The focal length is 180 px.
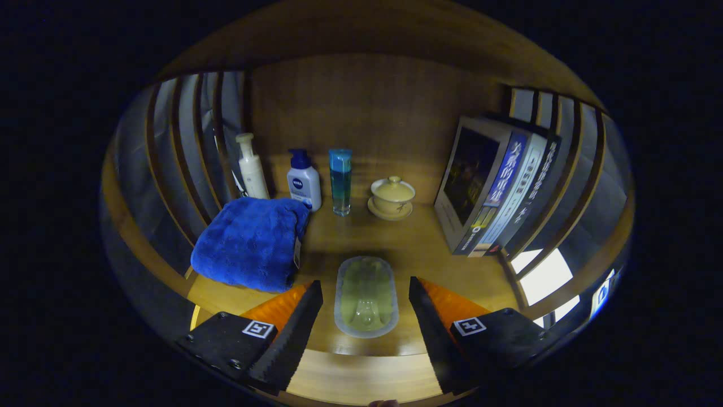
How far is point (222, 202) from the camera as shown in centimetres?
29.4

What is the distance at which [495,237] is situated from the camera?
0.23 meters

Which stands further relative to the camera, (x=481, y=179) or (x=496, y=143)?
(x=481, y=179)

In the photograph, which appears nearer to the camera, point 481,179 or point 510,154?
point 510,154

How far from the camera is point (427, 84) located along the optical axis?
245 millimetres

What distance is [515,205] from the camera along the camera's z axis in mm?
188

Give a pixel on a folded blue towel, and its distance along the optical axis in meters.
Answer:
(248, 243), 0.203 meters

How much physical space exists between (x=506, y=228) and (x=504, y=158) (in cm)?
13.3

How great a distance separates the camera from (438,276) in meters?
0.23

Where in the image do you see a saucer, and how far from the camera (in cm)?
[390, 217], 33.5 cm

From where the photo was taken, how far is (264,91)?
0.27m

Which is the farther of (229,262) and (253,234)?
(253,234)

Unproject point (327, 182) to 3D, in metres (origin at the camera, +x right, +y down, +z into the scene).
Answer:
(-0.086, -0.057, 0.399)

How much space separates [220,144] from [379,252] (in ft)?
1.28

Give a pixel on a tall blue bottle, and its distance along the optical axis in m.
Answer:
[341, 181], 0.305 m

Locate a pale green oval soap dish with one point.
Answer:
[366,295]

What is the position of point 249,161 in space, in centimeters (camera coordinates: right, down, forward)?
(-23.6, -10.0, 30.2)

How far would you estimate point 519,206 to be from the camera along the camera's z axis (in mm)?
188

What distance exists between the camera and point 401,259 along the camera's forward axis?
26.2 cm

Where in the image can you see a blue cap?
(300,160)

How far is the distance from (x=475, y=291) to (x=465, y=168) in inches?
8.66

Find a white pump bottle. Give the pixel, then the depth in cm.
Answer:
(252, 168), 31.2 cm

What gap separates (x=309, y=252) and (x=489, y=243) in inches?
11.47
